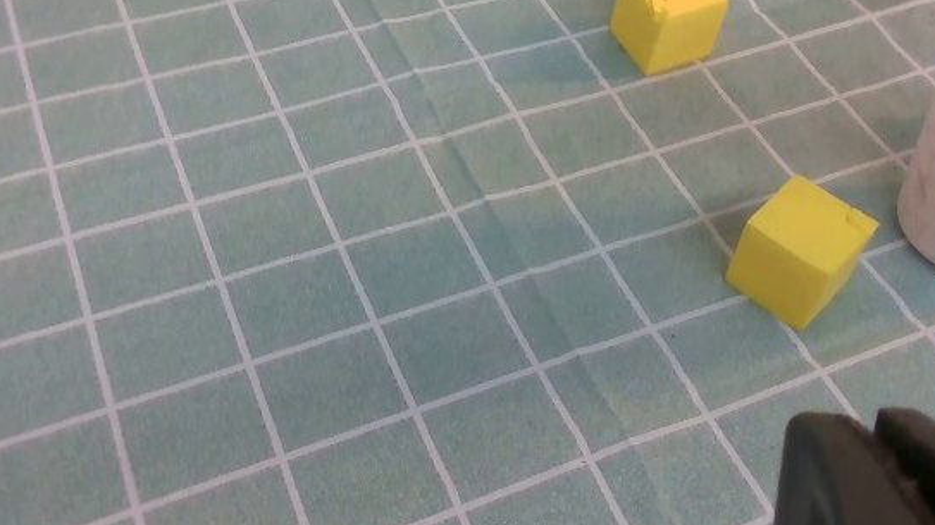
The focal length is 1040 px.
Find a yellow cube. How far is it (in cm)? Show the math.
Pixel: (799, 247)
Edges: (761, 306), (833, 197)
Apparent size = sqrt((833 - 761)^2 + (306 - 197)^2) = 131 px
Real size: about 4.8 cm
Distance = focal length * real size / apparent size = 1040 * 4.8 / 131 = 38.1 cm
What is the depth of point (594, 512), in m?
0.344
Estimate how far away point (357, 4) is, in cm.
50.3
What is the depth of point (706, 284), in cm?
40.6
